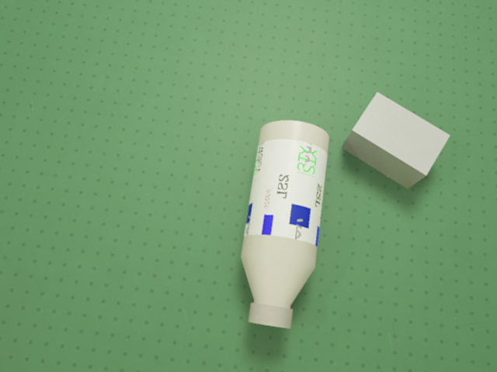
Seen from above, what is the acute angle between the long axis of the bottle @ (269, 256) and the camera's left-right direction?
81°
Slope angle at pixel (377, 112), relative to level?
0°
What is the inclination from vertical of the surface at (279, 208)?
78°
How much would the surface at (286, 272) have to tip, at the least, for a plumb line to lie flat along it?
60°
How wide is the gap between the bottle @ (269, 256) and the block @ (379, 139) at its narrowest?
1.7 centimetres
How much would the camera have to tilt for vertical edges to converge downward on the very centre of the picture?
16°
